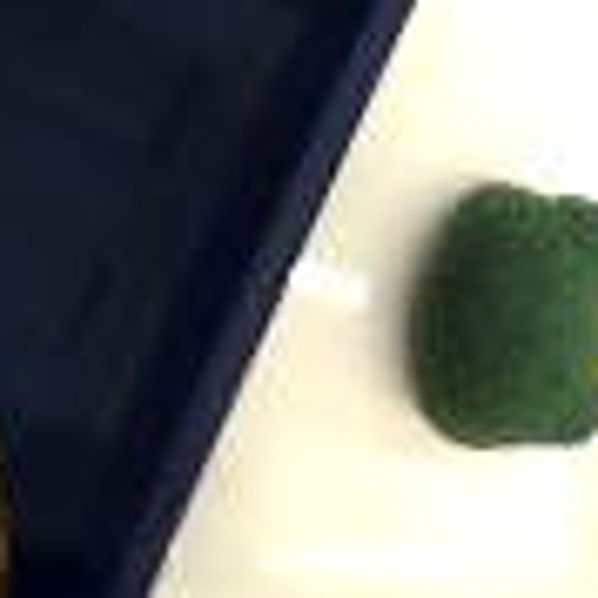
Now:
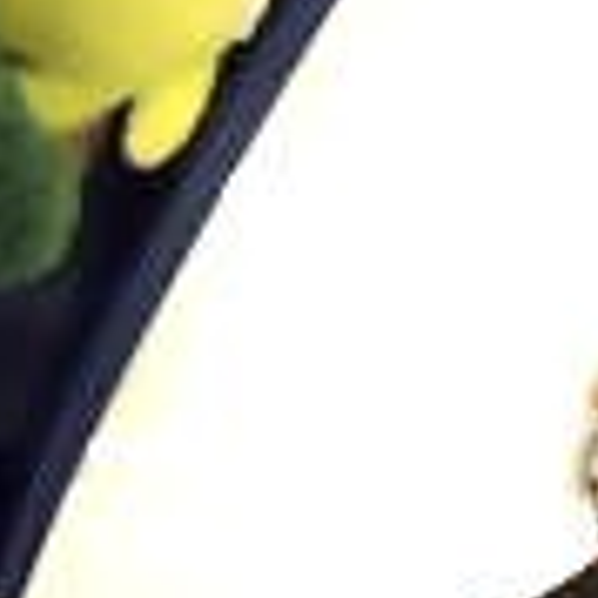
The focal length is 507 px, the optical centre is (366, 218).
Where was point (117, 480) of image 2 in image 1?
[191, 574]
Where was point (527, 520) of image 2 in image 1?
[592, 565]
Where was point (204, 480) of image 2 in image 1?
[276, 566]
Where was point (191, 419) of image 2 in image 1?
[259, 509]
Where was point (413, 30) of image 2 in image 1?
[432, 112]
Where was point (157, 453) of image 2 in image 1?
[229, 545]
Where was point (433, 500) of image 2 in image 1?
[498, 558]
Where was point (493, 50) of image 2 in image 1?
[509, 120]
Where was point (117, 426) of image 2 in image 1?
[191, 530]
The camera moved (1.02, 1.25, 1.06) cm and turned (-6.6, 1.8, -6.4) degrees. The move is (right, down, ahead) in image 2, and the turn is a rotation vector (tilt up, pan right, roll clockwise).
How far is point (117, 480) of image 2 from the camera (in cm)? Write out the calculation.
Match in image 1: (191, 574)
Lens distortion: too large to triangulate
Estimated depth ≈ 21.6 cm
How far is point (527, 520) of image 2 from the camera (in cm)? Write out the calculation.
Match in image 1: (592, 565)
Lens distortion: too large to triangulate
Estimated depth ≈ 37.0 cm
